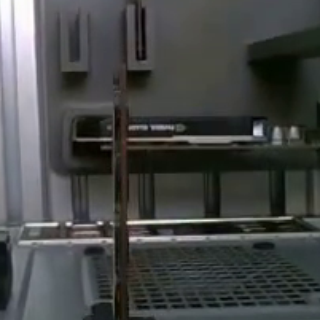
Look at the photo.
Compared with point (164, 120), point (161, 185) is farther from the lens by 0.078 m.
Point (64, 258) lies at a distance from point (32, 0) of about 0.153 m.
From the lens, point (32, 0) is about 0.352 m away.
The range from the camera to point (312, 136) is 0.311 m.
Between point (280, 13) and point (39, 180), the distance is 0.170 m.
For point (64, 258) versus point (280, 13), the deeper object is point (280, 13).
